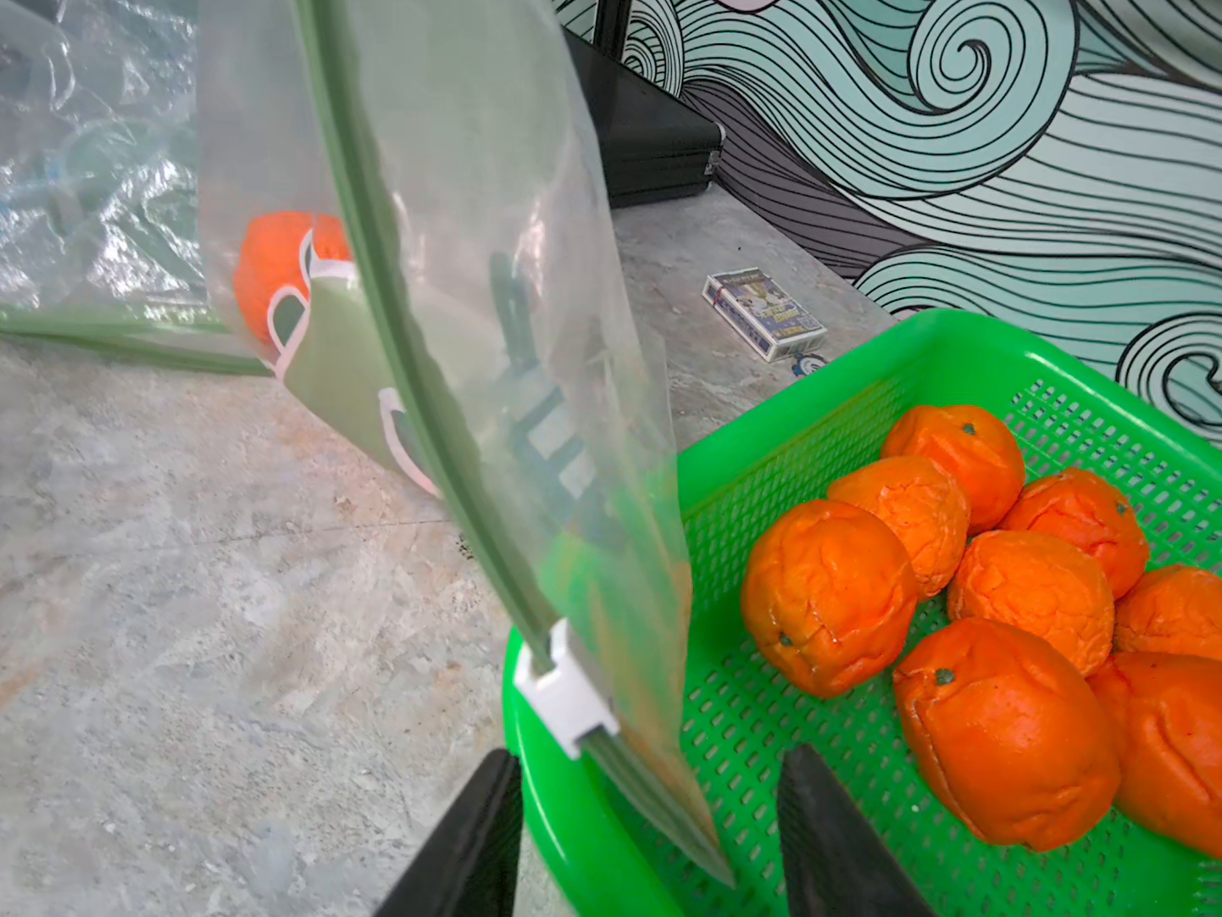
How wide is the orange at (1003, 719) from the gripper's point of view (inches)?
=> approx. 2.7 in
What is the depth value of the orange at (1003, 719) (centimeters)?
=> approx. 21.2 cm
